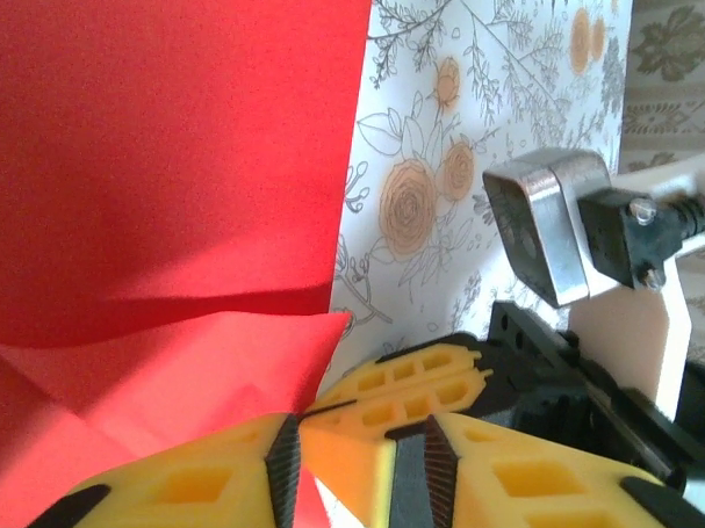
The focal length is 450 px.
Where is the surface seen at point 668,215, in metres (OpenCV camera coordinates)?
(0.077, -0.012, 0.108)

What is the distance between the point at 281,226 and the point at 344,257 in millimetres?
31

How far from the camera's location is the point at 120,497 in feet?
0.197

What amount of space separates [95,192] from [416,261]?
0.128 meters

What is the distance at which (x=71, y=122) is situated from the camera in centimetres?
9.0

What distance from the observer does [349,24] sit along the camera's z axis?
0.464ft

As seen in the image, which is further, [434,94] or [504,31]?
[504,31]

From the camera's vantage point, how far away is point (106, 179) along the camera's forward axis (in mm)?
96

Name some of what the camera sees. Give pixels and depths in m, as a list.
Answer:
- sheet (155, 139): 0.103 m

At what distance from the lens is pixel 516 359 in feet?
0.473

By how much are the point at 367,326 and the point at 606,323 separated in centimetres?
8.2

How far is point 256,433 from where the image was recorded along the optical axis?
8.0 centimetres

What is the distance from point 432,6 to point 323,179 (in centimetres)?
8.7

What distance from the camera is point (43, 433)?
3.73 inches

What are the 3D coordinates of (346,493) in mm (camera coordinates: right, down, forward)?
(-2, 70, 137)

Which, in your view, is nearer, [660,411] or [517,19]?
[660,411]

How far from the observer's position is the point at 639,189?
0.114 m

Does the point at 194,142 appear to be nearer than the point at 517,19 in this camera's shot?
Yes
